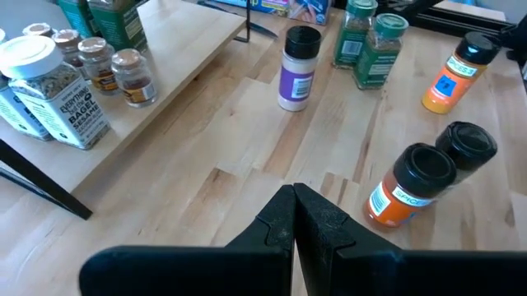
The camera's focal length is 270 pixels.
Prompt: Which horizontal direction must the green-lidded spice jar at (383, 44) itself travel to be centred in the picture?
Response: left

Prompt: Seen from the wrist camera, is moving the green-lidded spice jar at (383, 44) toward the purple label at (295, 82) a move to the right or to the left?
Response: left

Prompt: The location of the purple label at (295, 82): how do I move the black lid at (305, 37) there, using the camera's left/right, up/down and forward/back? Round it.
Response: left: 1 centimetre; down: 5 centimetres; forward: 4 centimetres

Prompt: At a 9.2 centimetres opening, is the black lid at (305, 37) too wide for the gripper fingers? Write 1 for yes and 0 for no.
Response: 0

